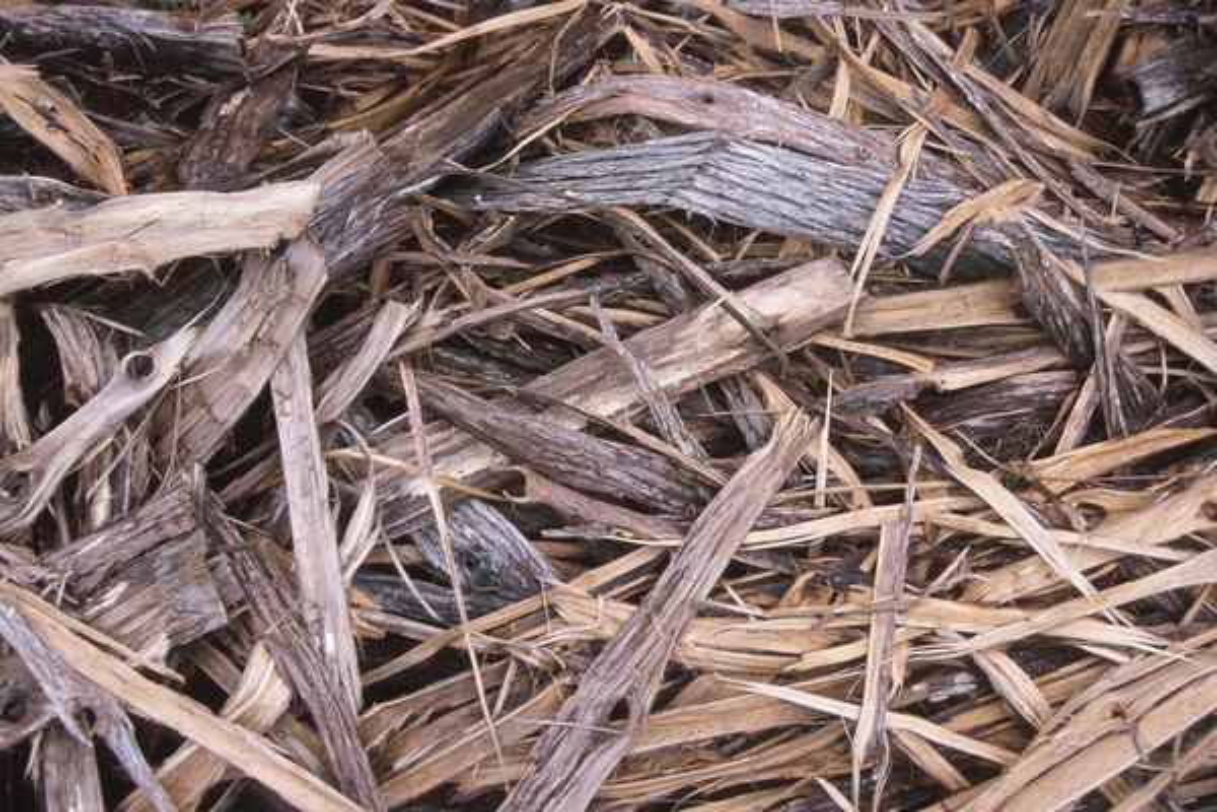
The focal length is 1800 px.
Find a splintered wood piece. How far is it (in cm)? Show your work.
Position in the image: (749, 193)
Edges: (481, 175), (1096, 254)
Apparent span = sqrt((1096 - 481)^2 + (254 - 175)^2) = 620 px
True span: about 14.0 cm
Depth = focal length * true span / apparent span = 1800 * 14.0 / 620 = 40.6 cm
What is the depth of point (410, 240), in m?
0.416
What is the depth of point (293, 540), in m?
0.383
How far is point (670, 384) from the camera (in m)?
0.400
